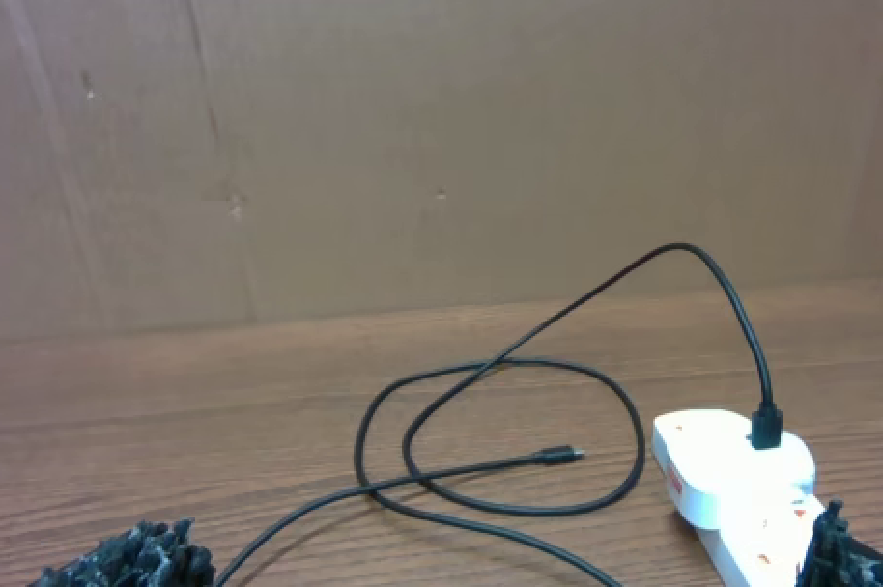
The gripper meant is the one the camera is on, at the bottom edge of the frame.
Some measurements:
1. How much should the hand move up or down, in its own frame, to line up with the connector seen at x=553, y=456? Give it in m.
Go 0.168 m down.
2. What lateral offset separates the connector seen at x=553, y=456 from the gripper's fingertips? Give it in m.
Something like 0.033 m right.
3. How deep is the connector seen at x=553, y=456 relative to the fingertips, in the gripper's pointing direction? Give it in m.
Something like 0.258 m.
